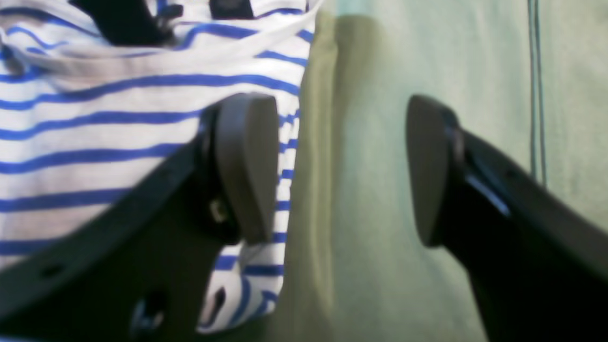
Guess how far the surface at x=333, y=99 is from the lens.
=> ~221 millimetres.
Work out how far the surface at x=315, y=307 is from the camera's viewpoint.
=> ~200 millimetres.
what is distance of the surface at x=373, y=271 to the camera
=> ~199 millimetres.
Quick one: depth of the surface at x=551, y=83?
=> ~199 millimetres.
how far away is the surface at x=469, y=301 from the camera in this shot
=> ~188 millimetres.
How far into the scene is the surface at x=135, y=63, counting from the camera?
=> ~186 millimetres.
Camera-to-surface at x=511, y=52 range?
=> ~207 millimetres.
